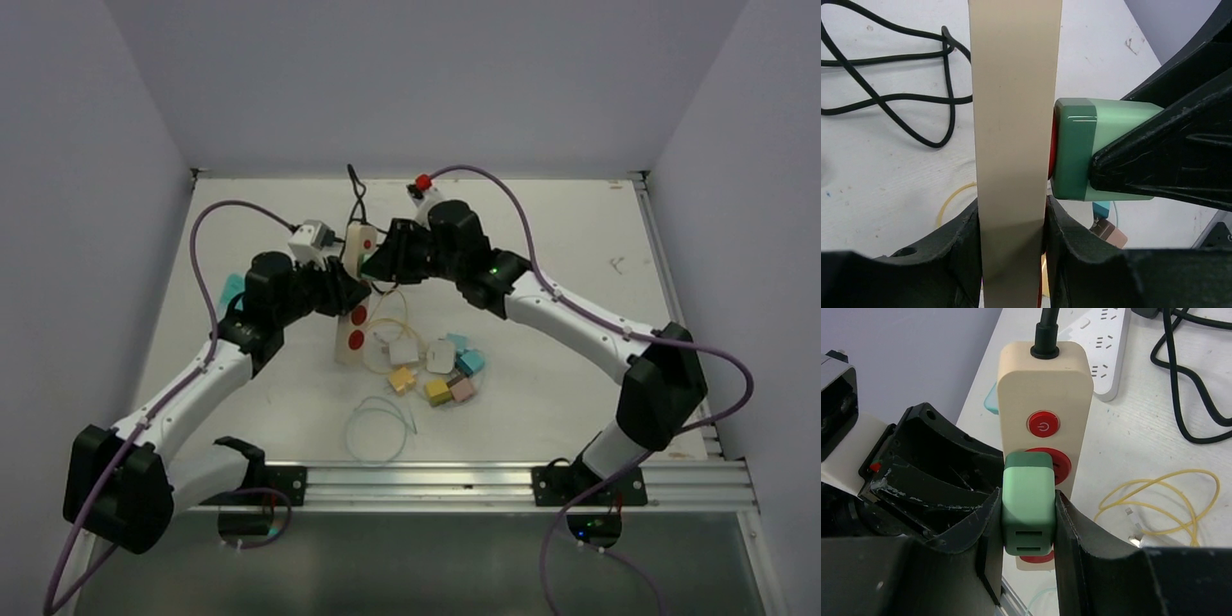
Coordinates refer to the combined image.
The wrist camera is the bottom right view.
How far into the scene is the beige socket strip at (x=1043, y=391), counting from the camera?
The beige socket strip at (x=1043, y=391) sits about 0.115 metres away.
Next: the green plug at (x=1027, y=494) or the spot at (x=1161, y=412), which is closer to the camera?
The green plug at (x=1027, y=494) is nearer the lens.
is the spot at (x=1073, y=405) closer than 0.09 metres to the camera
No.
Is the spot at (x=918, y=499) out past 0.3 metres from the camera?
No.
What's the distance from my viewpoint to the spot at (x=1142, y=510)?
It's 0.327 metres away.
How far off is the spot at (x=993, y=521) from whoever took this picture?
Roughly 0.098 metres from the viewpoint.
